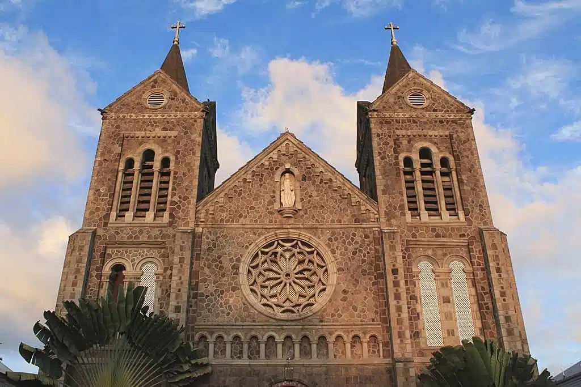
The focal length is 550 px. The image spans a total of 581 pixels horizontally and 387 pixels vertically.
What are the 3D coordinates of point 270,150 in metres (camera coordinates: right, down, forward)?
(-0.82, -1.77, 22.39)

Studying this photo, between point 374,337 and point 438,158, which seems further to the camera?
point 438,158

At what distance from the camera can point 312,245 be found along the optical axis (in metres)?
20.3

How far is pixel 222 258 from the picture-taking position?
1997 cm

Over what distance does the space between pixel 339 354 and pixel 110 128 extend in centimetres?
1325

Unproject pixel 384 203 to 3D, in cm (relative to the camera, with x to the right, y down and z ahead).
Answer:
(364, 39, 2109)

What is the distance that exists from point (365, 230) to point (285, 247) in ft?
10.1

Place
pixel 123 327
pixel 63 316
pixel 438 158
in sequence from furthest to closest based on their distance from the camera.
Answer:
1. pixel 438 158
2. pixel 63 316
3. pixel 123 327

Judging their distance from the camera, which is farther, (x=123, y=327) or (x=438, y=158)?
(x=438, y=158)

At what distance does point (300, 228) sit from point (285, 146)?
12.8 feet

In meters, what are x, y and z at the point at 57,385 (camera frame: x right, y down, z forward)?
(-7.24, 5.98, 16.98)

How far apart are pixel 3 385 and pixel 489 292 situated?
18545 mm

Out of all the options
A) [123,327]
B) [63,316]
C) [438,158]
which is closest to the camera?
[123,327]

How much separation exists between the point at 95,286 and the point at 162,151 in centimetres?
617

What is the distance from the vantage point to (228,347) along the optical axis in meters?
18.3

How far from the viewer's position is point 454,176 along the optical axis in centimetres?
2195

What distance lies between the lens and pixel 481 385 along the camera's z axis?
14945 mm

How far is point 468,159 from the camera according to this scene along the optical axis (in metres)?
22.4

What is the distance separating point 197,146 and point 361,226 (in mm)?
7518

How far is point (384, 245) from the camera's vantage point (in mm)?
19906

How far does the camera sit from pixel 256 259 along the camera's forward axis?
20.1 metres

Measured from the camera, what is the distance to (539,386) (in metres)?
15.1

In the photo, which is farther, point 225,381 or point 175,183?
point 175,183
